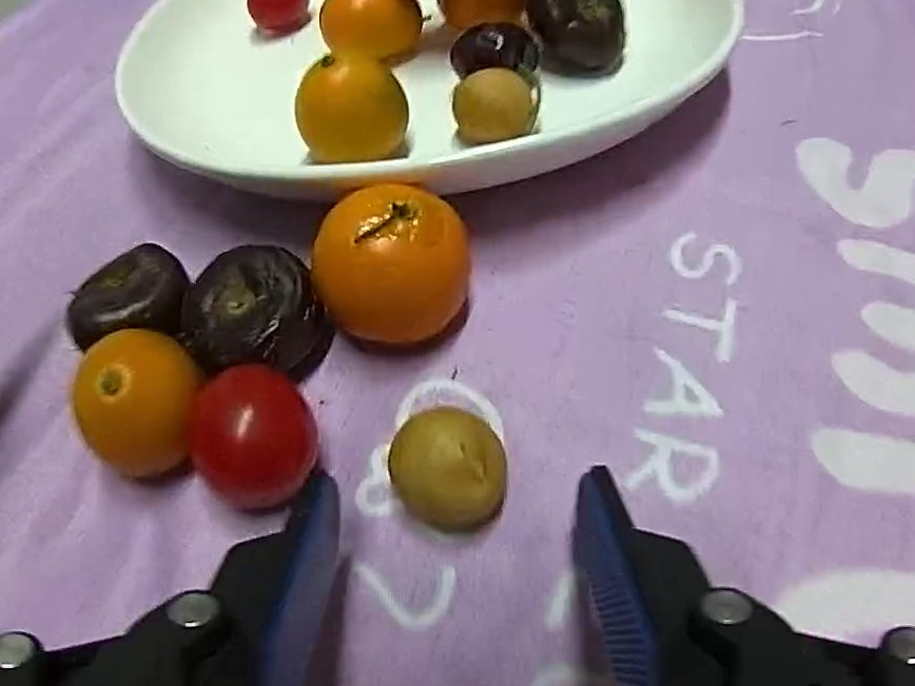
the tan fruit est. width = 1.0 inches.
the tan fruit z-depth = 5.0 inches.
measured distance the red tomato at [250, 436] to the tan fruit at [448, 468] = 1.7 inches.
